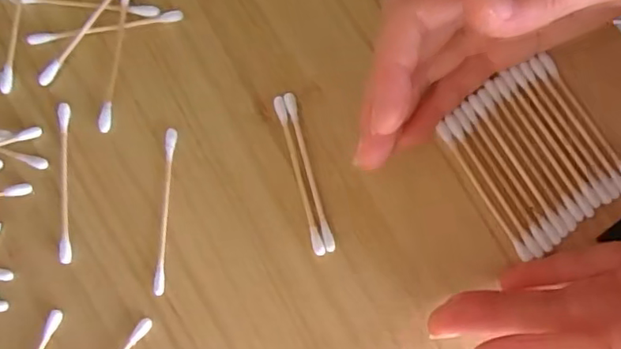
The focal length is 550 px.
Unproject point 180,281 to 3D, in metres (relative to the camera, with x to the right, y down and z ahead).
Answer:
(-0.055, 0.045, 0.231)

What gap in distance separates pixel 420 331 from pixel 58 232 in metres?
0.16

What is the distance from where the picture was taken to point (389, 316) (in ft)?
0.75

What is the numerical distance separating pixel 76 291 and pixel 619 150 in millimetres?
241

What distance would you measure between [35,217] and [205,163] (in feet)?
0.26

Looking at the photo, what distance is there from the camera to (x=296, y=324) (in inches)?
8.93

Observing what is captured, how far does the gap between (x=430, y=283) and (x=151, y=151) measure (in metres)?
0.13

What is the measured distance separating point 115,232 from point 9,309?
0.05m

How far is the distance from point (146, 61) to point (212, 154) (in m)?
0.06

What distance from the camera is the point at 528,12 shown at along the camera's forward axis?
0.16m

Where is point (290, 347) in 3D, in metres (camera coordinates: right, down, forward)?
(-0.008, 0.071, 0.225)

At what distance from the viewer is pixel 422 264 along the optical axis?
23.3 cm

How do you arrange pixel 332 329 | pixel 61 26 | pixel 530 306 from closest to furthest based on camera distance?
pixel 530 306 → pixel 332 329 → pixel 61 26

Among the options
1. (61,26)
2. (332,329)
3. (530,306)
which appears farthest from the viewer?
(61,26)

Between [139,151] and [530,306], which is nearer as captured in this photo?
[530,306]

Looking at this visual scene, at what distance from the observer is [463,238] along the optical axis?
0.23 metres

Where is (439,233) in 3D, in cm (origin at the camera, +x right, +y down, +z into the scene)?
(5.5, 2.5, 23.5)

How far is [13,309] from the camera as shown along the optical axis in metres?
0.23

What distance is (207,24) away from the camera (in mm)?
256

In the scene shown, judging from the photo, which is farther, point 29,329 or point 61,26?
point 61,26

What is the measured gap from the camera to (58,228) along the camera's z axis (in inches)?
9.39

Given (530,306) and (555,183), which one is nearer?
(530,306)

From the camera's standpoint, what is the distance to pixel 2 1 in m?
0.26
